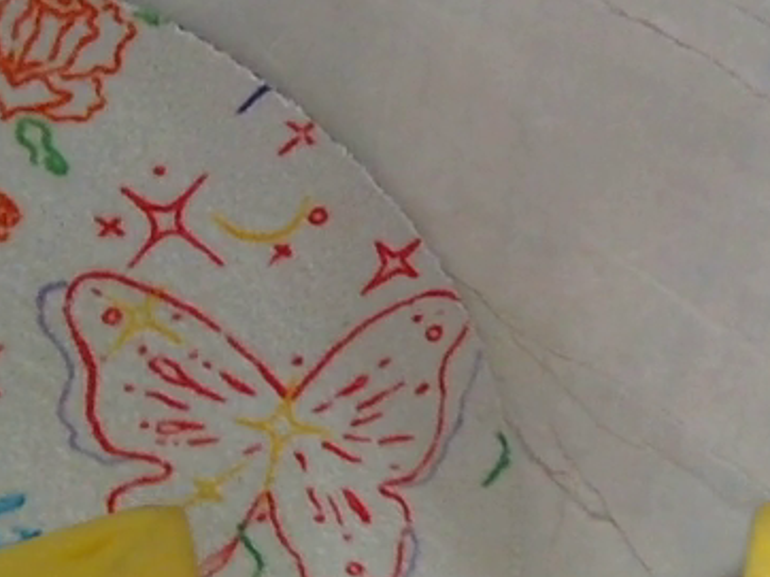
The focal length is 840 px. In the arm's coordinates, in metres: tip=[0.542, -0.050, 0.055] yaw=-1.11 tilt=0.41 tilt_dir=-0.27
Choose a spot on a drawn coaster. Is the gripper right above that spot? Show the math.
Drawn coaster: at (113, 316)
Where the gripper would land: (415, 455)
Gap right in the picture ≈ -0.039 m
Gap up in the picture ≈ 0.024 m
Picture right, in the arm's axes = (cos(yaw), sin(yaw)) = (cos(-1.11), sin(-1.11)) = (0.445, -0.896)
Picture up, in the arm's axes = (-sin(yaw), cos(yaw)) = (0.896, 0.445)
Move = gap right × picture right + gap up × picture up = -0.039 × (0.445, -0.896) + 0.024 × (0.896, 0.445) = (0.004, 0.046) m
Goal = tip + move = (0.542, -0.050) + (0.004, 0.046) = (0.546, -0.004) m
Length of the move = √(0.004² + 0.046²) = 0.046 m
Lined up (within 0.02 m)? 0.046 ≥ 0.02, so no
